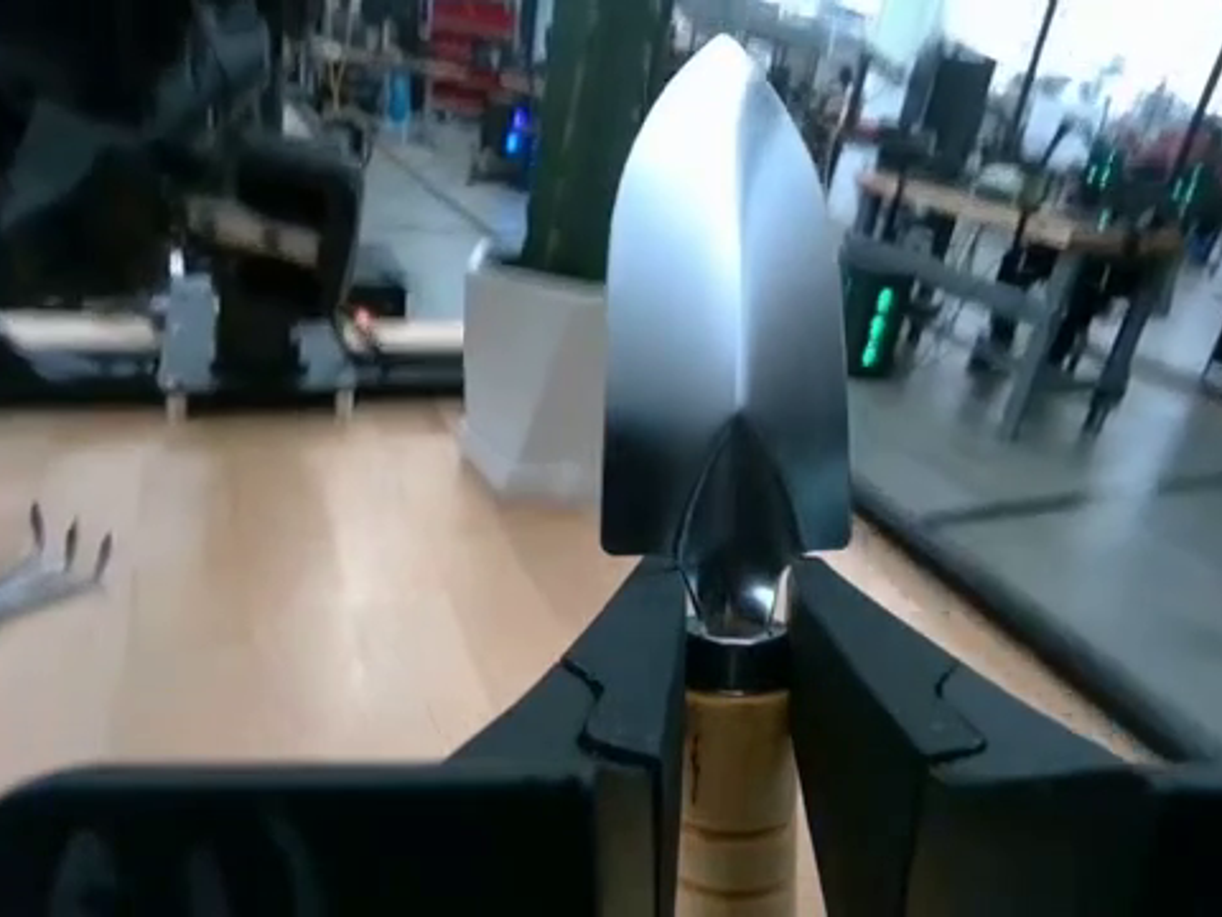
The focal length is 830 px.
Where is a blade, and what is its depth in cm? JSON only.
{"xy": [724, 447], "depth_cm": 10.4}
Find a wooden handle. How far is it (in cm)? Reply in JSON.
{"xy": [742, 790], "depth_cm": 9.5}
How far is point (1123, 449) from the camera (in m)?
3.446
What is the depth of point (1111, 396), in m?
3.587
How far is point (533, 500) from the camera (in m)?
0.522
